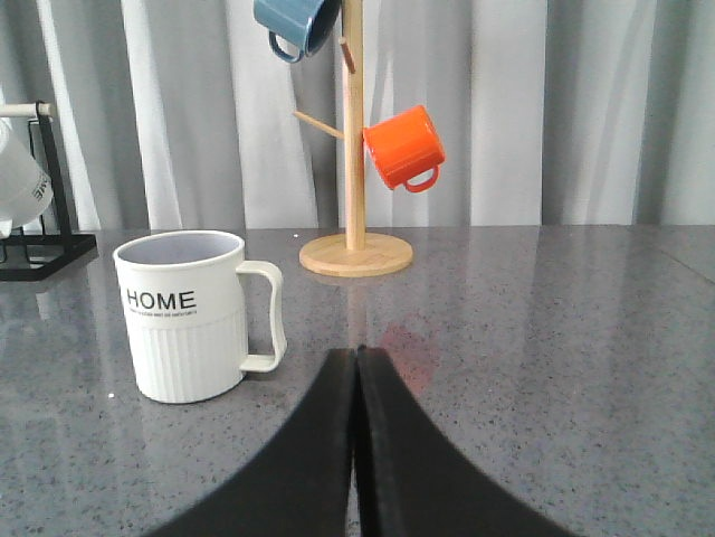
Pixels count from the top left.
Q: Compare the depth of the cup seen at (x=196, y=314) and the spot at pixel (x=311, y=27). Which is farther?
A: spot at pixel (x=311, y=27)
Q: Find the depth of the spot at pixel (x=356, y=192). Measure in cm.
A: 61.3
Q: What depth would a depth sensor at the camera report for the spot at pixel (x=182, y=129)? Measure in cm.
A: 74.9
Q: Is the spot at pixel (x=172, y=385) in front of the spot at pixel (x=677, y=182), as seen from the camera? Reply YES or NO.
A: YES
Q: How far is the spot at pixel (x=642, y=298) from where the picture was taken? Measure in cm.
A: 51.1
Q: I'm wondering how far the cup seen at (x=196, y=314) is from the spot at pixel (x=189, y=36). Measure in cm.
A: 51.4
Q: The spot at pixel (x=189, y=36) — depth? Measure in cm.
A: 72.5
